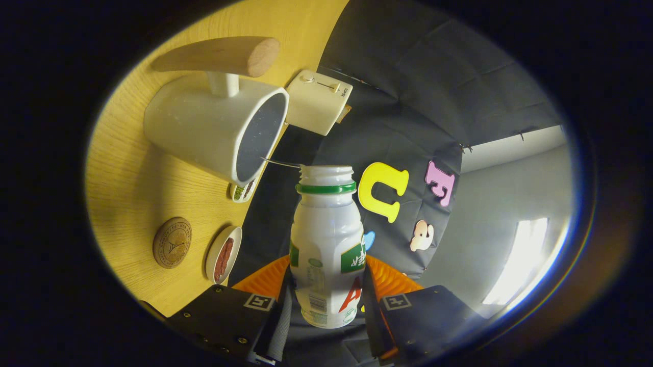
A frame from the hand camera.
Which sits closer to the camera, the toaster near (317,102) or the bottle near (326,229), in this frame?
The bottle
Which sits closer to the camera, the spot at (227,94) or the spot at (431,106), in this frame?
The spot at (227,94)
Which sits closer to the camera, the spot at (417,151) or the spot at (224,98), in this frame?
The spot at (224,98)
